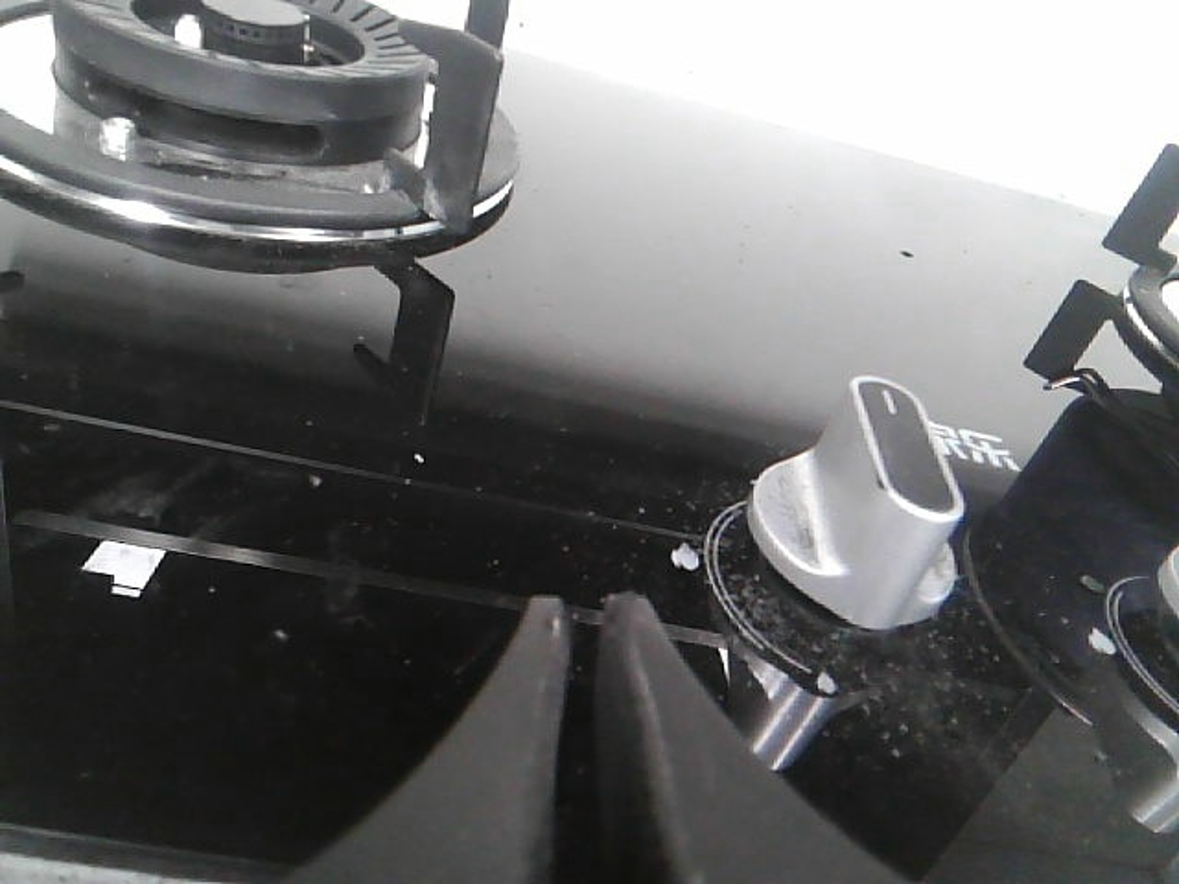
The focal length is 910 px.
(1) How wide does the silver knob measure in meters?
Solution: I'd estimate 0.038 metres.
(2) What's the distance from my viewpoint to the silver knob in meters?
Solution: It's 0.164 metres away.
